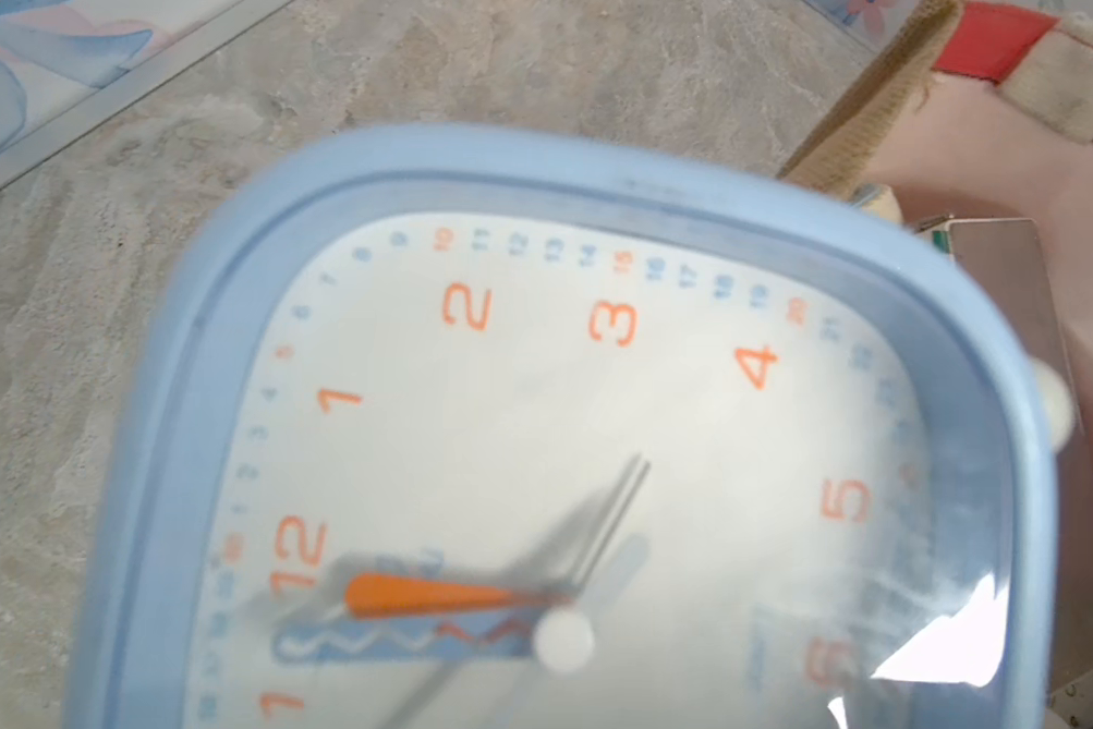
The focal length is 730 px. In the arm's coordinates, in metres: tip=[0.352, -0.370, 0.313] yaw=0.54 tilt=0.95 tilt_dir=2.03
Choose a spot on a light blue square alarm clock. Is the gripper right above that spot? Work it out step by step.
Light blue square alarm clock: at (556, 530)
Where the gripper would land: (570, 703)
Offset right in the image: about -0.005 m
Offset up in the image: about 0.015 m
Image right, in the arm's axes = (cos(yaw), sin(yaw)) = (cos(0.54), sin(0.54)) = (0.858, 0.514)
Image up, in the arm's axes = (-sin(yaw), cos(yaw)) = (-0.514, 0.858)
Move = offset right * image right + offset up * image up = -0.005 * (0.858, 0.514) + 0.015 * (-0.514, 0.858) = (-0.012, 0.010) m
Goal = tip + move = (0.352, -0.370) + (-0.012, 0.010) = (0.340, -0.360) m
Length of the move = sqrt((-0.012)^2 + 0.010^2) = 0.016 m
Lined up (within 0.02 m)? 0.016 < 0.02, so yes
